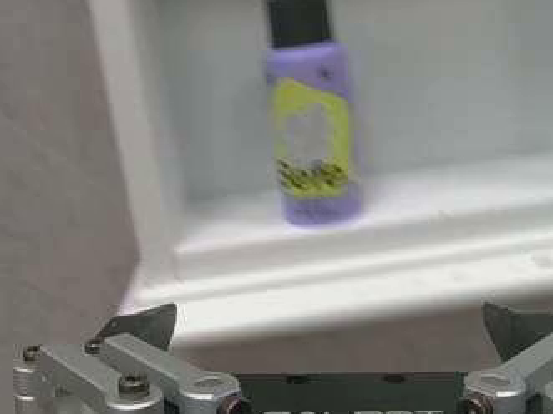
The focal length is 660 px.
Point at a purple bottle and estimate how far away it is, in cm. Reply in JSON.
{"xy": [306, 60], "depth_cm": 33.0}
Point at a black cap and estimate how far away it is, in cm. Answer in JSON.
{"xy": [299, 19], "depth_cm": 33.2}
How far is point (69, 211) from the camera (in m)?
0.44
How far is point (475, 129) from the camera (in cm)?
43.4
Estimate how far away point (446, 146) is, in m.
0.44
